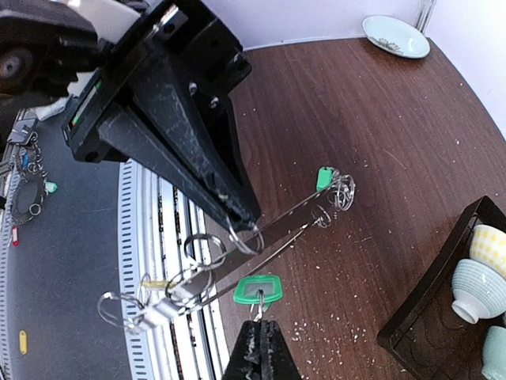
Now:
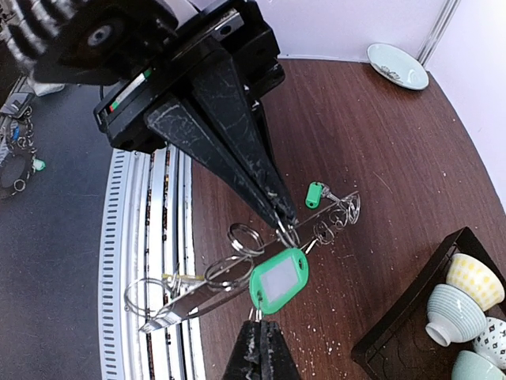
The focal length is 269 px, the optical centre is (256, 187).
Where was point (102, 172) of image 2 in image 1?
[112, 186]
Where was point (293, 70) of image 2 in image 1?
[289, 56]
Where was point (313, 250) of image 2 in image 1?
[329, 237]
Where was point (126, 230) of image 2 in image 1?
[141, 239]
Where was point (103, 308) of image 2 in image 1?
[127, 318]
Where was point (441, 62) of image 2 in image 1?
[440, 27]
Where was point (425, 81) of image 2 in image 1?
[427, 48]
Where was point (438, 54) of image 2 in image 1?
[436, 18]
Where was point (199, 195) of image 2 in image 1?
hidden
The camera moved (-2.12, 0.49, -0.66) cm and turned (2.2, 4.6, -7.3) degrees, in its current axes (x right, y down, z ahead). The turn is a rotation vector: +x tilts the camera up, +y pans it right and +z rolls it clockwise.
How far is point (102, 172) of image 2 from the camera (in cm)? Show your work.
In image 1: (112, 186)
Lens distortion: too large to triangulate
Depth ~ 44.4 cm
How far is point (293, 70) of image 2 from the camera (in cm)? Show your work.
In image 1: (289, 56)
Lens distortion: too large to triangulate
Depth ~ 59.8 cm
